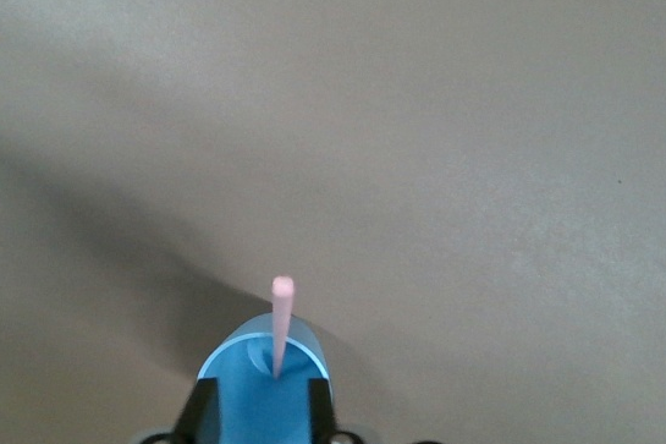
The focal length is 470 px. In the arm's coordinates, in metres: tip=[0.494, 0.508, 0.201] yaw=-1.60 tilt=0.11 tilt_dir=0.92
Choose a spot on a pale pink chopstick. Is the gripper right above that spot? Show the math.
Pale pink chopstick: at (280, 346)
Spot straight below the gripper: (301, 293)
Offset right in the image ≈ -0.011 m
Offset up in the image ≈ -0.024 m
Image right, in the arm's axes = (cos(yaw), sin(yaw)) = (cos(-1.60), sin(-1.60)) = (-0.029, -1.000)
Image up, in the arm's axes = (-sin(yaw), cos(yaw)) = (1.000, -0.029)
Move = offset right × image right + offset up × image up = -0.011 × (-0.029, -1.000) + (-0.024) × (1.000, -0.029) = (-0.024, 0.012) m
New position = tip + move = (0.494, 0.508) + (-0.024, 0.012) = (0.470, 0.520) m
Length of the move = √((-0.024)² + 0.012²) = 0.027 m
Lined up (within 0.02 m)? 0.027 ≥ 0.02, so no
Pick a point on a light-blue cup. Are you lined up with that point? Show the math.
Light-blue cup: at (265, 426)
Spot straight below the gripper: (301, 293)
Offset right in the image ≈ -0.022 m
Offset up in the image ≈ -0.076 m
Image right, in the arm's axes = (cos(yaw), sin(yaw)) = (cos(-1.60), sin(-1.60)) = (-0.029, -1.000)
Image up, in the arm's axes = (-sin(yaw), cos(yaw)) = (1.000, -0.029)
Move = offset right × image right + offset up × image up = -0.022 × (-0.029, -1.000) + (-0.076) × (1.000, -0.029) = (-0.075, 0.024) m
New position = tip + move = (0.494, 0.508) + (-0.075, 0.024) = (0.419, 0.532) m
Length of the move = √((-0.075)² + 0.024²) = 0.079 m
Lined up (within 0.02 m)? 0.079 ≥ 0.02, so no
